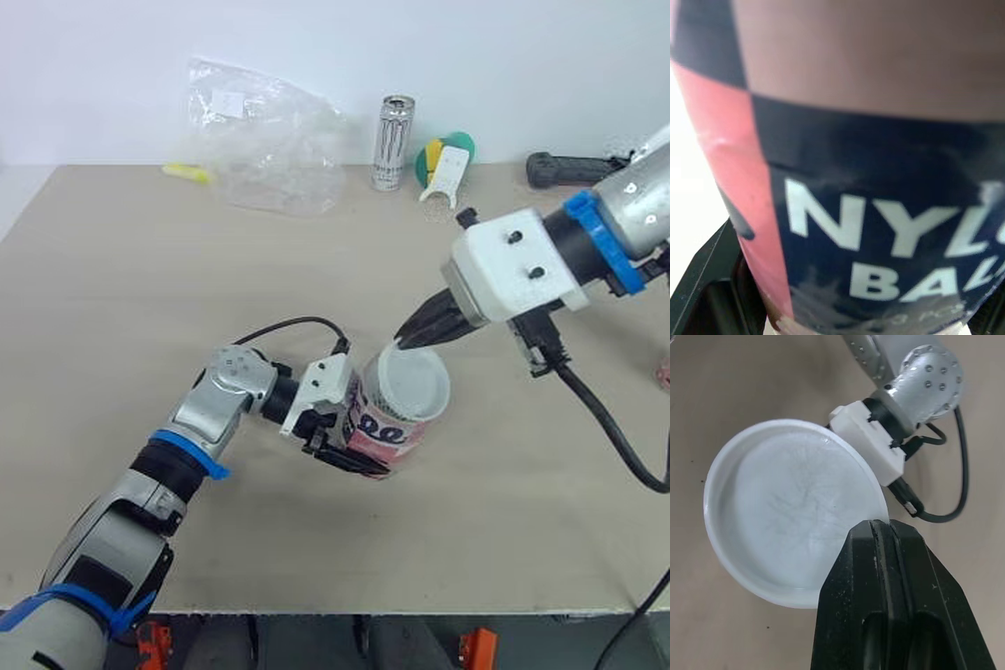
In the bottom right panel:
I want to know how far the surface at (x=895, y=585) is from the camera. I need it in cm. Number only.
6.2

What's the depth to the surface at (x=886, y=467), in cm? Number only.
14.2

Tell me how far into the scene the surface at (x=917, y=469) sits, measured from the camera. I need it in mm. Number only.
303

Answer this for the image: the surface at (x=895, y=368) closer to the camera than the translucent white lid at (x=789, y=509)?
no

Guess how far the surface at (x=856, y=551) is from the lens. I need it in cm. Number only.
7.0

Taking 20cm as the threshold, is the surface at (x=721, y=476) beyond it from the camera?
no

